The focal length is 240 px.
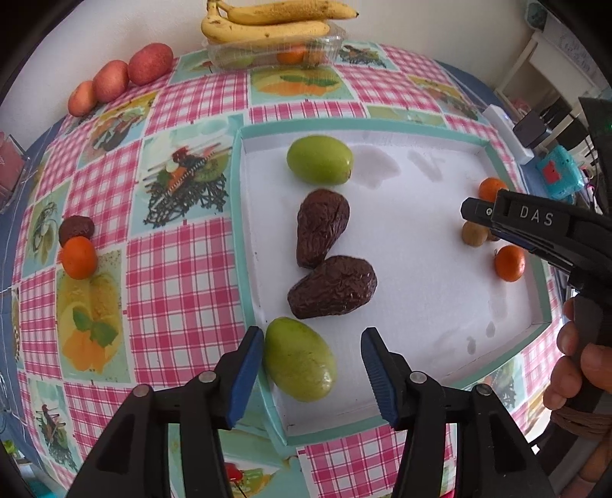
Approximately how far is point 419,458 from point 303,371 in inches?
3.26

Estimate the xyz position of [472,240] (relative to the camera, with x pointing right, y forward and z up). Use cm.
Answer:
(14.7, 17.5, 2.6)

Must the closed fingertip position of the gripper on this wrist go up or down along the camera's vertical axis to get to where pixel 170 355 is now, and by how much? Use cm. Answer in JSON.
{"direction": "down", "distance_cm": 2.9}

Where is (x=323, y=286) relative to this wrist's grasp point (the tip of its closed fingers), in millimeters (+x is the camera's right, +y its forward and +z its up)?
(8, 6, 25)

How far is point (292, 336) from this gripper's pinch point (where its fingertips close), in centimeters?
1.1

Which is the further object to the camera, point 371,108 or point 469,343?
point 371,108

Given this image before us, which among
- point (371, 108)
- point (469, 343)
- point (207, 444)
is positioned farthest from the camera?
point (371, 108)

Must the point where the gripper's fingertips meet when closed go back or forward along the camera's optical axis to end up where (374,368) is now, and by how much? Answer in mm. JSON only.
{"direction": "back", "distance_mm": 38}

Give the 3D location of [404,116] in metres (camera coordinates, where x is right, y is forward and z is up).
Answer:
(0.110, 0.215, 0.178)

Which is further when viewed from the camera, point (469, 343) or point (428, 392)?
point (469, 343)

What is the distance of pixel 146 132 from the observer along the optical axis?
184 millimetres

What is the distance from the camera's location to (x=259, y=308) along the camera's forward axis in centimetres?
15.5

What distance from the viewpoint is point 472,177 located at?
0.686 ft

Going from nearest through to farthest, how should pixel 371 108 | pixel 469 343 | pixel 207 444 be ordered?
1. pixel 207 444
2. pixel 469 343
3. pixel 371 108

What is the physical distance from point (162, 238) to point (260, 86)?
0.662ft

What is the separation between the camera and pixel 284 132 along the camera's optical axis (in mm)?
175

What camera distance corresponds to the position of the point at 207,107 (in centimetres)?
19.4

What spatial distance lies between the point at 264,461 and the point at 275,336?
10.5 centimetres

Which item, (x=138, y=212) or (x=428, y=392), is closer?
(x=428, y=392)

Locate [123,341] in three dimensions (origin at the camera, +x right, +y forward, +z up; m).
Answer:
(-0.152, 0.140, -0.058)

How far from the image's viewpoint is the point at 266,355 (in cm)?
12.8

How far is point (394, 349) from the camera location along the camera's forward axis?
158 millimetres

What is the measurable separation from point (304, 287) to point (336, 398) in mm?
83

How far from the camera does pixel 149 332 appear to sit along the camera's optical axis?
0.477 feet

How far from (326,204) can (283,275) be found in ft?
0.19

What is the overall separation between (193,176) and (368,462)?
28.2 centimetres

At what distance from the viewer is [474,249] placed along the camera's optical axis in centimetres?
18.5
